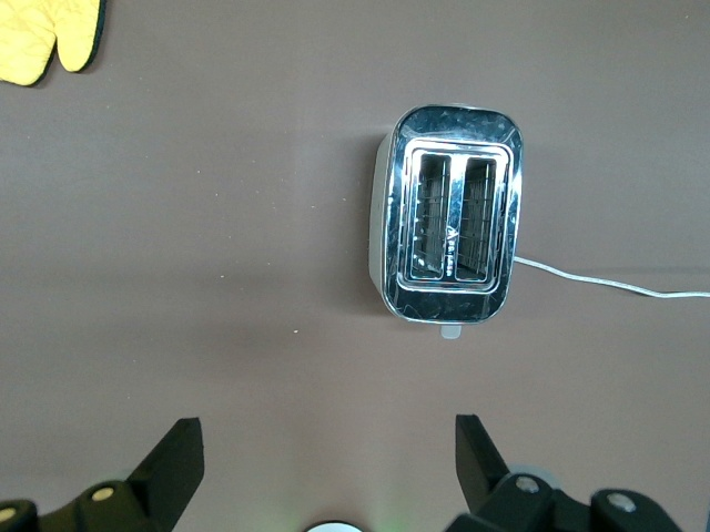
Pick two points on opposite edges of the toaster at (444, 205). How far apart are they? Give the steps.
Actual span ~ 24.5 cm
Opposite edges: (432, 323), (456, 105)
Apparent span = sqrt((456 - 432)**2 + (323 - 105)**2) = 219 px
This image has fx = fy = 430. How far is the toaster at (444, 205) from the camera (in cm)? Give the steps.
Distance from the camera = focal length * actual span / apparent span = 430 * 24.5 / 219 = 48.1 cm
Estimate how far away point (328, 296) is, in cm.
66.9
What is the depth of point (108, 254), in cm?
63.7
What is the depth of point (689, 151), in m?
0.67
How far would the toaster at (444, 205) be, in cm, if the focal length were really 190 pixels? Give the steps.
Distance from the camera = focal length * actual span / apparent span = 190 * 24.5 / 219 = 21.3 cm
